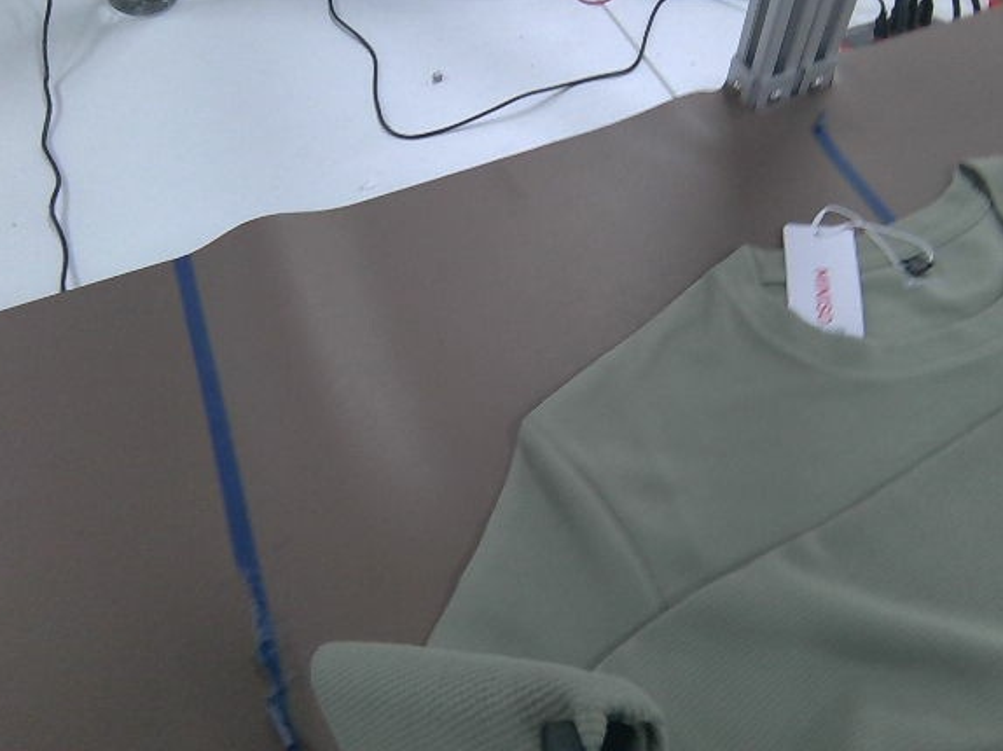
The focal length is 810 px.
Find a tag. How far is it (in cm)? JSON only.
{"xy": [820, 254], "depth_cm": 47.5}
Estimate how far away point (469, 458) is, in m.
0.402
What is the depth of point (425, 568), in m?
0.371
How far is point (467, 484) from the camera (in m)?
0.394
